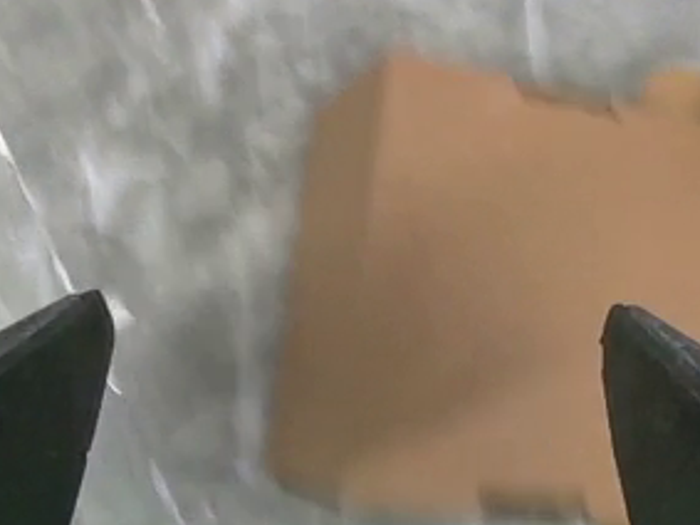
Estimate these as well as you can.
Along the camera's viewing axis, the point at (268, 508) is 28.1 cm out.
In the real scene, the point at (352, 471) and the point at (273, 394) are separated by 5.6 cm, point to point.
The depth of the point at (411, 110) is 23.8 cm.
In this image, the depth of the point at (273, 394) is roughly 27.7 cm.
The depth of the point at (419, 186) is 23.7 cm.
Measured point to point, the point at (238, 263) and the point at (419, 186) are 7.1 cm apart.
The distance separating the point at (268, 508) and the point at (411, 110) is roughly 12.2 cm.
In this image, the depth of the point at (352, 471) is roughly 22.7 cm.
